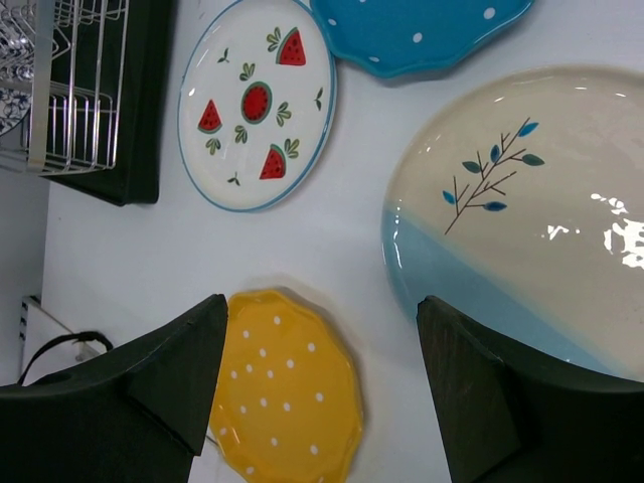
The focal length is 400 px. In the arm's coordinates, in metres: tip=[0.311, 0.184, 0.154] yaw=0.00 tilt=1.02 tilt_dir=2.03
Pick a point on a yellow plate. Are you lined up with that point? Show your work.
Yellow plate: pixel (287, 412)
Spot straight below the gripper: (455, 278)
Error right in the picture ≈ -0.158 m
Error up in the picture ≈ -0.131 m
Picture right, in the arm's axes = (cos(yaw), sin(yaw)) = (cos(0.00), sin(0.00)) = (1.000, 0.000)
Picture up, in the arm's axes = (-sin(yaw), cos(yaw)) = (0.000, 1.000)
Move = error right · picture right + error up · picture up = -0.158 · (1.000, 0.000) + (-0.131) · (0.000, 1.000) = (-0.158, -0.131) m
Goal = tip + move = (0.311, 0.184) + (-0.158, -0.131) = (0.153, 0.053) m
Distance to move = √((-0.158)² + (-0.131)²) = 0.205 m
Lined up (within 0.02 m)? 0.205 ≥ 0.02, so no
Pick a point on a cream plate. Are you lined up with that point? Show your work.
Cream plate: pixel (258, 90)
Spot straight below the gripper: (455, 278)
Error right in the picture ≈ -0.187 m
Error up in the picture ≈ 0.177 m
Picture right, in the arm's axes = (cos(yaw), sin(yaw)) = (cos(0.00), sin(0.00)) = (1.000, 0.000)
Picture up, in the arm's axes = (-sin(yaw), cos(yaw)) = (0.000, 1.000)
Move = error right · picture right + error up · picture up = -0.187 · (1.000, 0.000) + 0.177 · (0.000, 1.000) = (-0.187, 0.177) m
Goal = tip + move = (0.311, 0.184) + (-0.187, 0.177) = (0.124, 0.361) m
Distance to move = √((-0.187)² + 0.177²) = 0.257 m
Lined up (within 0.02 m)? 0.257 ≥ 0.02, so no
